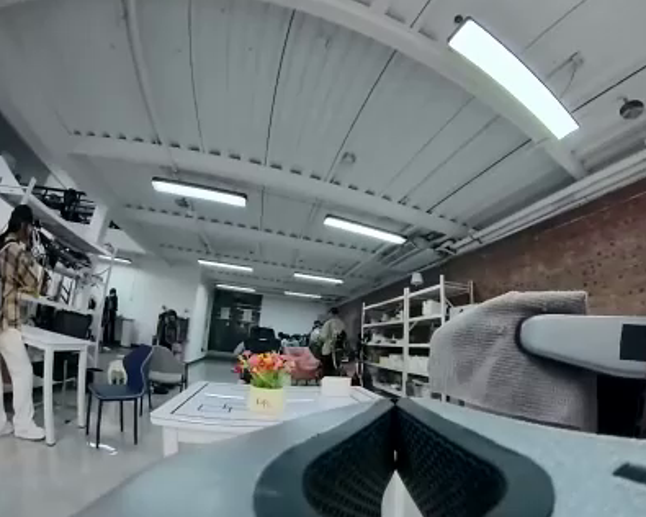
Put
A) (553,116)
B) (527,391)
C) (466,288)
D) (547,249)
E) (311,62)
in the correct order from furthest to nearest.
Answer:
(466,288), (547,249), (311,62), (553,116), (527,391)

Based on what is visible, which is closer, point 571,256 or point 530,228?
point 571,256

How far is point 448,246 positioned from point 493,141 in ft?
6.625

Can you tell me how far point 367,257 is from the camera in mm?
5364

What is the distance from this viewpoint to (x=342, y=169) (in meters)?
2.940

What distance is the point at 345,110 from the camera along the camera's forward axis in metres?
2.118

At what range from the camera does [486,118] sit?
1770mm

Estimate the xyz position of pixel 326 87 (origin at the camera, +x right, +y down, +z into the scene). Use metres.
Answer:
(-0.037, -1.442, 1.925)

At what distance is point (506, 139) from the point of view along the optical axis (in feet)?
6.236

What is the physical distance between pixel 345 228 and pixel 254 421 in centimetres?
298.0

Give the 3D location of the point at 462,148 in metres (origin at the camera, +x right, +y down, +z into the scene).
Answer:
(1.367, -1.185, 2.183)

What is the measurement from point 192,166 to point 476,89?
3033mm

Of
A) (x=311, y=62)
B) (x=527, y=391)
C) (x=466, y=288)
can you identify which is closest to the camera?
(x=527, y=391)

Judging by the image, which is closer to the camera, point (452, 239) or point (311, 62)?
point (311, 62)

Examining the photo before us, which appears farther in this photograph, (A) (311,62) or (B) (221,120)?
(B) (221,120)

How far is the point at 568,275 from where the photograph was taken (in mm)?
1938

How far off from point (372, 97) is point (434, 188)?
1521mm

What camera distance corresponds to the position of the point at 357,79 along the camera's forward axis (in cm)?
178.8

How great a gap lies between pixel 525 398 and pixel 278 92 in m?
2.535

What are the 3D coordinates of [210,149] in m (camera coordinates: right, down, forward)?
(-1.380, -1.283, 2.886)

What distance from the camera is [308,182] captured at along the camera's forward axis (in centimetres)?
314.7

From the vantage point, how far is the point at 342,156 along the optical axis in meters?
2.714

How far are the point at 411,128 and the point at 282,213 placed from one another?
8.611 ft
